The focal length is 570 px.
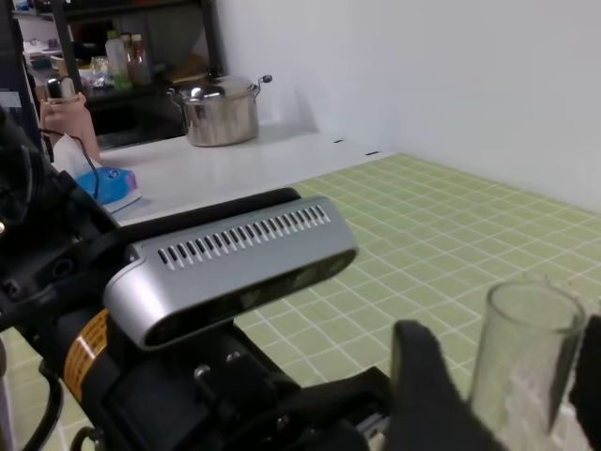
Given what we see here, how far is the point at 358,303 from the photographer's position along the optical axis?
2.204 ft

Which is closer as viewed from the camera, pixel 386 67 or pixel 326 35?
pixel 386 67

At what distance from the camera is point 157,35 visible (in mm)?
2131

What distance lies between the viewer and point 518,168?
97.8 cm

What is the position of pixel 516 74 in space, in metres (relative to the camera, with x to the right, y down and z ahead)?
(0.365, -0.269, 0.928)

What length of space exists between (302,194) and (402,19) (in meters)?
0.41

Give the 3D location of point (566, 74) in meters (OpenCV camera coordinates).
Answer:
(0.408, -0.246, 0.850)

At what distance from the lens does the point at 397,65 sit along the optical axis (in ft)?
3.85

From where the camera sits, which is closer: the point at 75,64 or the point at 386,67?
the point at 386,67

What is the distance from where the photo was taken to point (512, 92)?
3.102 ft

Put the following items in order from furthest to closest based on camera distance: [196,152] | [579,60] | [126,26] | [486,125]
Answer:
[126,26], [196,152], [486,125], [579,60]

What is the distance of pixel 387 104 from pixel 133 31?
1249 millimetres

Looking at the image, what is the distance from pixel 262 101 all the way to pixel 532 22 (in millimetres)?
983

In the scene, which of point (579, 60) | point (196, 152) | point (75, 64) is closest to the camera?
point (579, 60)

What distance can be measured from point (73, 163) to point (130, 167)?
0.22 m

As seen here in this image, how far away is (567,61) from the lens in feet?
2.77

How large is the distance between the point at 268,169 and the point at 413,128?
1.032 ft

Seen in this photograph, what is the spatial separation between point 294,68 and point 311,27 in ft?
0.47

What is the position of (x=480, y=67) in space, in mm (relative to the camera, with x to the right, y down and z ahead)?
(327, -300, 990)

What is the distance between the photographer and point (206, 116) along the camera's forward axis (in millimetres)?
1433

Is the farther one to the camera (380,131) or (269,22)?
(269,22)

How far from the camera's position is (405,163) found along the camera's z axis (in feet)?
3.82

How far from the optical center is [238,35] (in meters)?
1.78
